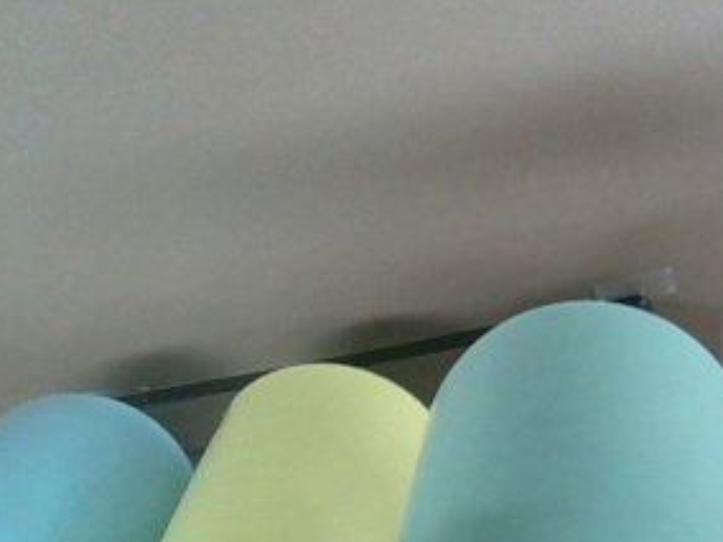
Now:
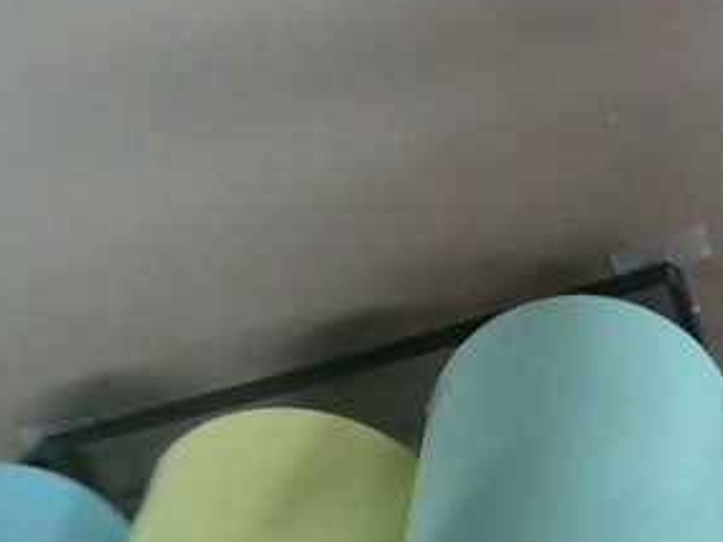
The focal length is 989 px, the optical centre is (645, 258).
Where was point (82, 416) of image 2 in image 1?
[140, 384]
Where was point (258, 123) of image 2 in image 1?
[322, 154]
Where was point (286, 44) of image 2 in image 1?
[352, 94]
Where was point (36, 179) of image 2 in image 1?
[137, 183]
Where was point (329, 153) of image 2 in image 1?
[376, 183]
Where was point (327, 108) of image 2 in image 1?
[378, 146]
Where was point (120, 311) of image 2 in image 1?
[187, 298]
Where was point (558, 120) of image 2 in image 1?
[562, 173]
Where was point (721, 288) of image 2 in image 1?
[682, 321]
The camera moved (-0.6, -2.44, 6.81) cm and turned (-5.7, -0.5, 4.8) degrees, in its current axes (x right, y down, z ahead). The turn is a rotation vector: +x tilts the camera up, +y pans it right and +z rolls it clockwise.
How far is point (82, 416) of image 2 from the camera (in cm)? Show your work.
Same point in image 1: (140, 384)
Lens distortion: small
Without the rotation = (140, 384) rotated by (5.7, 0.5, -4.8) degrees = (164, 325)
Shift in y = 325 − 416 = -91 px
Pixels from centre = 325 − 258 = 67 px
Depth = (focal length × move down − pixels from centre × move ahead) / shift = (989 × (-2.44) − 67 × 6.81) / (-91) = (-2413.16 − 456.27) / (-91) = -2869.43 / (-91) = 31.5 cm
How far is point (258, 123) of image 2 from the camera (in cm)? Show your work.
Same point in image 1: (322, 154)
Lens distortion: small
Without the rotation = (322, 154) rotated by (5.7, 0.5, -4.8) degrees = (315, 81)
Shift in x = 315 − 258 = 57 px
Pixels from centre = 315 − 645 = -330 px
Depth = (focal length × move right − pixels from centre × move ahead) / shift = (989 × (-0.6) − (-330) × 6.81) / 57 = (-593.4 − (-2247.3)) / 57 = 1653.9 / 57 = 29.0 cm
